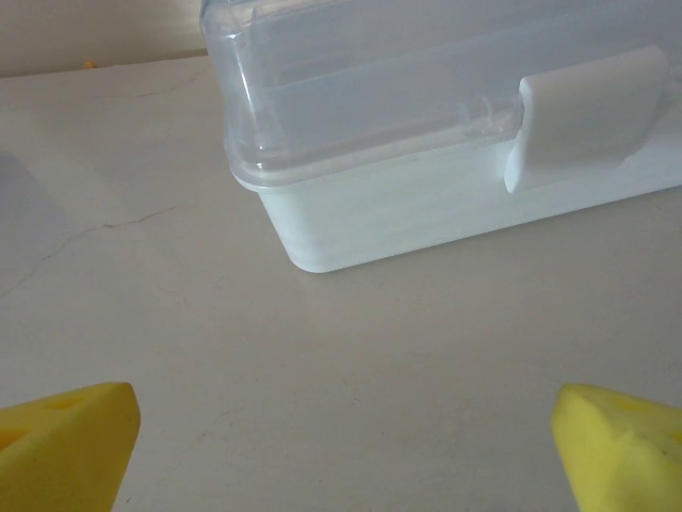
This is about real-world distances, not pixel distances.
d(pixel (633, 96), pixel (327, 459)) ... 17.3 centimetres.
pixel (327, 459) camera range ... 15.6 centimetres.
the case near (426, 181) depth ... 17.2 centimetres.
